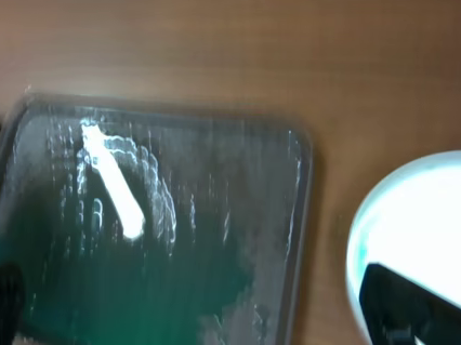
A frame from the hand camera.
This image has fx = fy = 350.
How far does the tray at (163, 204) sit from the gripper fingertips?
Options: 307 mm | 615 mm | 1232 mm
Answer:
307 mm
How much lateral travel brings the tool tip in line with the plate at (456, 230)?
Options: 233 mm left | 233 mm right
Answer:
233 mm right
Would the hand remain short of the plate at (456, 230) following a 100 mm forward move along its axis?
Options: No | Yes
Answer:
Yes
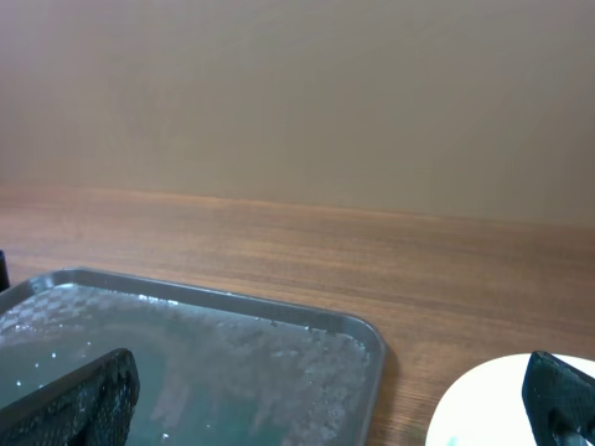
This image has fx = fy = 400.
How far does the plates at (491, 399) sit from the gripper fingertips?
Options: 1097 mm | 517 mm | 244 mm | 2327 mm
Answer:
244 mm
